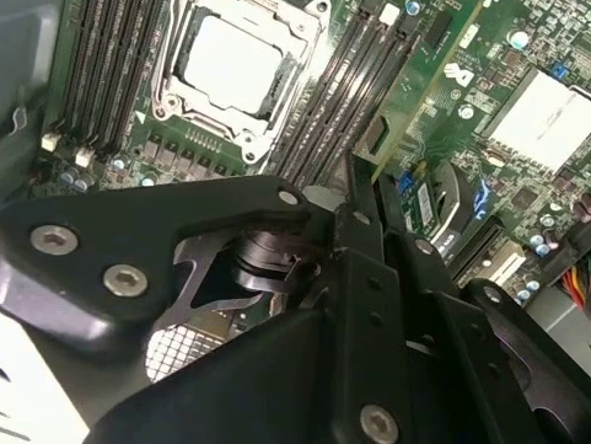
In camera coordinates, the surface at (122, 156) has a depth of 0.298 m.
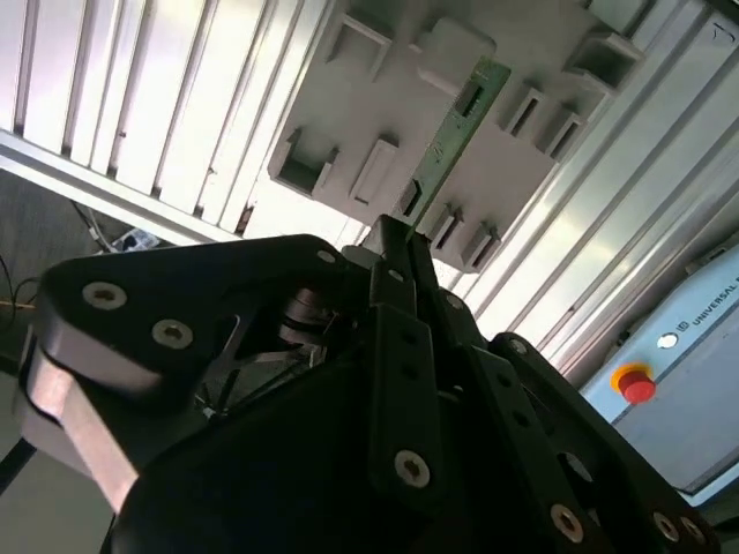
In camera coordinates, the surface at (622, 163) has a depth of 0.373 m.
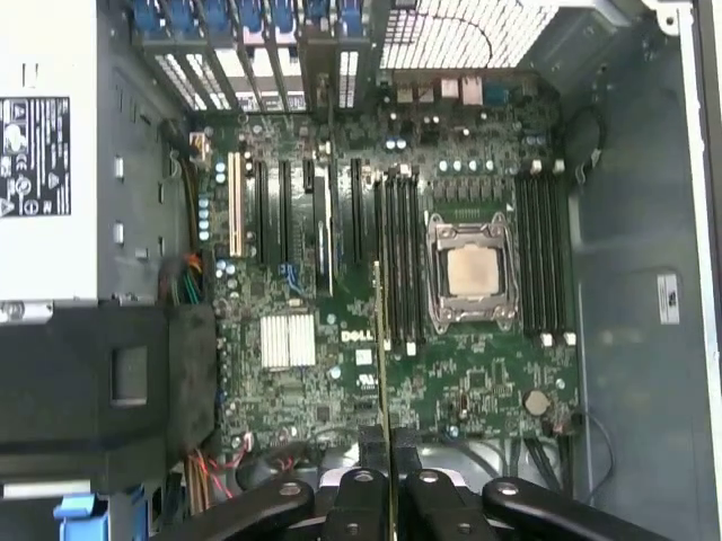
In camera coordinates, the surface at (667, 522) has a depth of 0.289 m.
